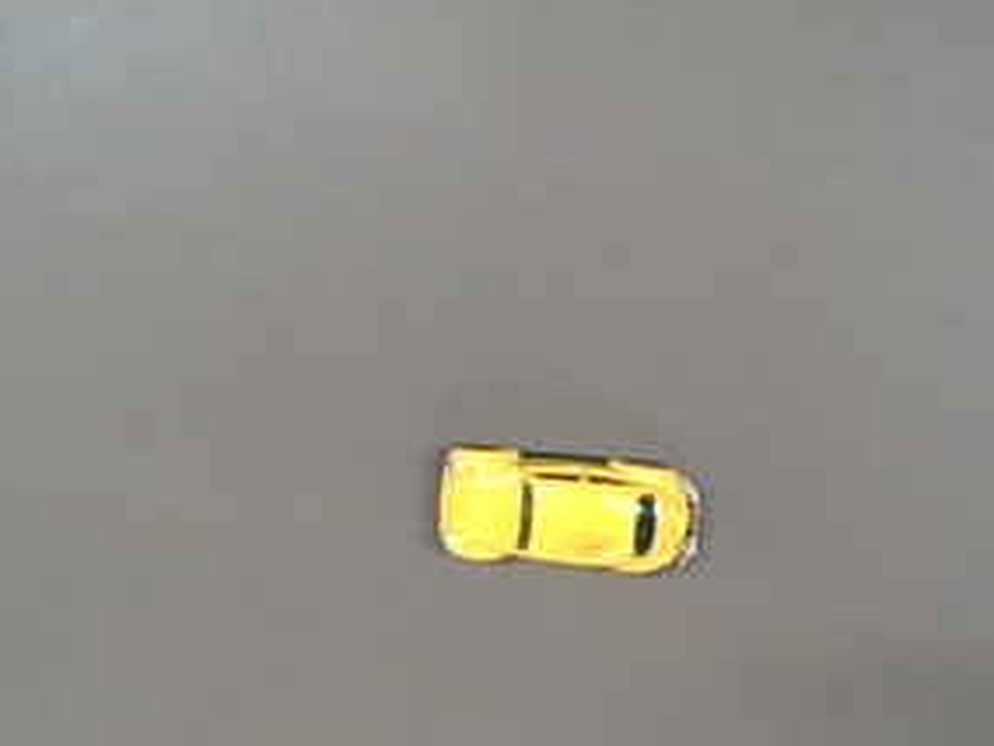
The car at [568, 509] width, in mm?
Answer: 46mm
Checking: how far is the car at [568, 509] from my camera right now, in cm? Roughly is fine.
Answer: 56cm
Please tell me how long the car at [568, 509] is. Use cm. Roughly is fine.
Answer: 11cm
